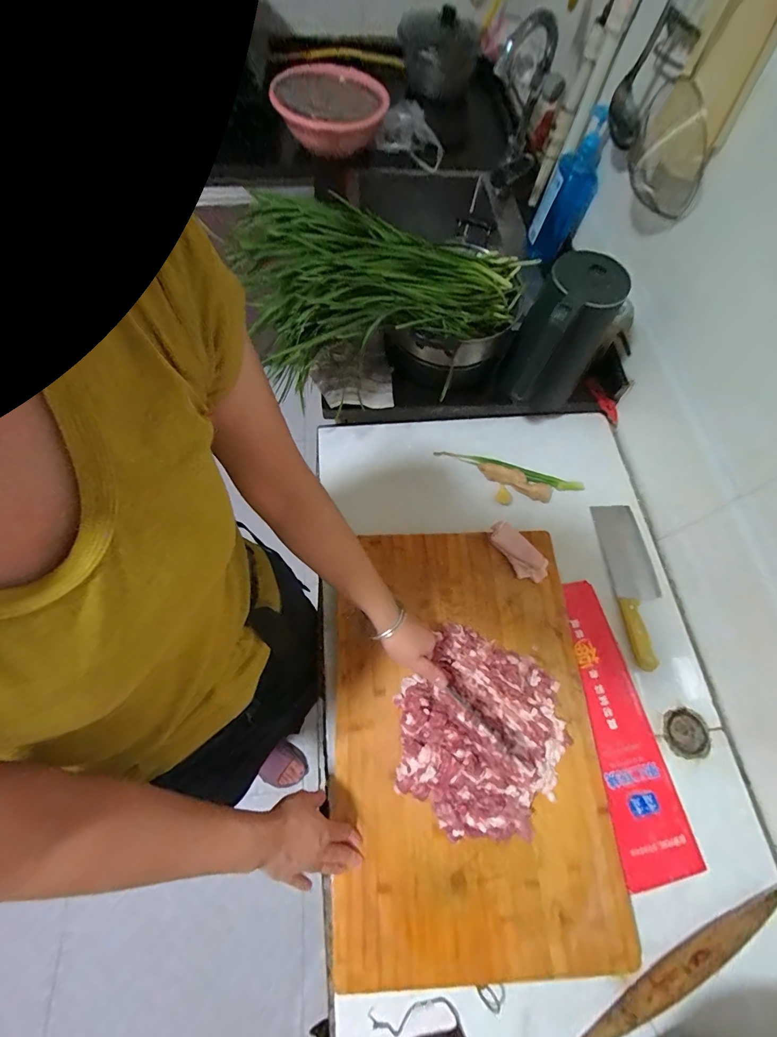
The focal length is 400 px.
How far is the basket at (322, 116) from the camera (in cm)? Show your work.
Edge pixels: (270, 103), (390, 103)
True span ≈ 31.8 cm
Span in pixels = 390 - 270 = 120 px
Depth = focal length * true span / span in pixels = 400 * 31.8 / 120 = 106.0 cm
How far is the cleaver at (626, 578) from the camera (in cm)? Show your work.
Edge pixels: (605, 506), (654, 669)
True span ≈ 28.8 cm
Span in pixels = sqrt((654 - 605)^2 + (669 - 506)^2) = 170 px
Depth = focal length * true span / span in pixels = 400 * 28.8 / 170 = 67.8 cm
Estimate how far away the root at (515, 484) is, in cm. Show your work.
Edge pixels: (476, 466), (549, 501)
True span ≈ 15.0 cm
Span in pixels = sqrt((549 - 476)^2 + (501 - 466)^2) = 81 px
Depth = focal length * true span / span in pixels = 400 * 15.0 / 81 = 74.1 cm
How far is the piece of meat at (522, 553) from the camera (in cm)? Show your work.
Edge pixels: (492, 526), (543, 580)
True span ≈ 12.3 cm
Span in pixels = sqrt((543 - 492)^2 + (580 - 526)^2) = 74 px
Depth = focal length * true span / span in pixels = 400 * 12.3 / 74 = 66.5 cm
